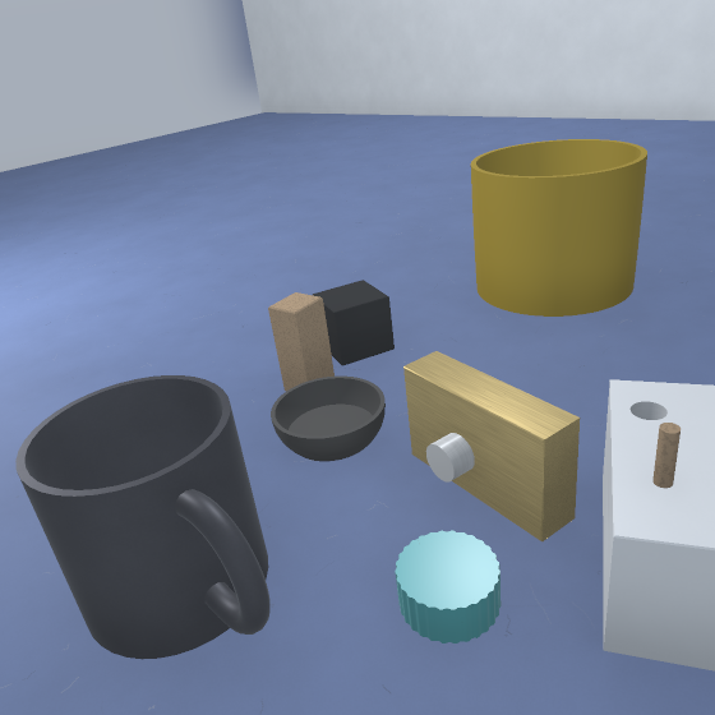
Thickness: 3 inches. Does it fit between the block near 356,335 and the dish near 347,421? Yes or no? No
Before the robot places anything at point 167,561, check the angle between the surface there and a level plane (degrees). 90 degrees
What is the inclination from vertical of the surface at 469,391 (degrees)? 89 degrees
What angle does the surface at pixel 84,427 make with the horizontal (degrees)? 90 degrees
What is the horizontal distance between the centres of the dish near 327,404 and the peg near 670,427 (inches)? 7 inches
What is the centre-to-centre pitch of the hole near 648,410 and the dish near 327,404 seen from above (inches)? 6 inches
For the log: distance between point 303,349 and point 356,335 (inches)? 2 inches
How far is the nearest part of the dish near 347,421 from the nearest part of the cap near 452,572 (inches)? 3 inches
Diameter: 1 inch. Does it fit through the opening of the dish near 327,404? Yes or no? Yes
